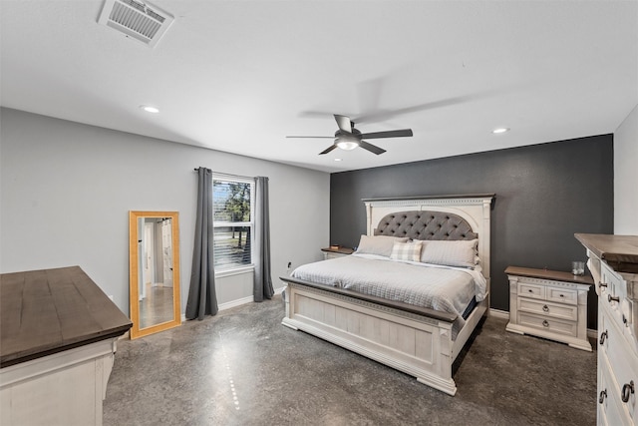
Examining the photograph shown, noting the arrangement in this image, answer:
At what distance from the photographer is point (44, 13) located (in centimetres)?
129

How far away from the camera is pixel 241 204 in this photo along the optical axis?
4.44 m

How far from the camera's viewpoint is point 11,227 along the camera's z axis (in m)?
2.47

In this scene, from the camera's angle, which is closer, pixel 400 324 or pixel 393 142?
pixel 400 324

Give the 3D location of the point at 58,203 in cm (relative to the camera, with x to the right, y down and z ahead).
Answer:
(-263, -10, 272)

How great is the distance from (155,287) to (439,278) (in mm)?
3424

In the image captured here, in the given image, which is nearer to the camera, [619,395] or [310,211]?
[619,395]

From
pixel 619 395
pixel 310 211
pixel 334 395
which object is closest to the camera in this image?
pixel 619 395

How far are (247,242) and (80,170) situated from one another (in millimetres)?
2352

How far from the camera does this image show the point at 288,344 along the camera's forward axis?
300 centimetres

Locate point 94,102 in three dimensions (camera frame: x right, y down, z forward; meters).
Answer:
(-1.91, -0.94, 2.29)

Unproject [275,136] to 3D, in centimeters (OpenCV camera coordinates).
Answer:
(-52, -92, 322)

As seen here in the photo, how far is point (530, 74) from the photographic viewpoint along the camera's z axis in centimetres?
181

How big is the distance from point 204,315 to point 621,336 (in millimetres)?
4005

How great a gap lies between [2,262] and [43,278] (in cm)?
169

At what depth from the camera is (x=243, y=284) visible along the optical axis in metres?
4.37

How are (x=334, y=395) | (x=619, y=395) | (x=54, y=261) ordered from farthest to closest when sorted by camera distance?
(x=54, y=261)
(x=334, y=395)
(x=619, y=395)

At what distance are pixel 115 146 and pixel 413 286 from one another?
3.59m

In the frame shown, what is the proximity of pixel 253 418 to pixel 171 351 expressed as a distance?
142 cm

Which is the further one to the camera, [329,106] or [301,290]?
[301,290]

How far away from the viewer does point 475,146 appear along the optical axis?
143 inches

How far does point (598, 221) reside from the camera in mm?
3162

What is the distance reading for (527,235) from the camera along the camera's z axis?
3.61 metres
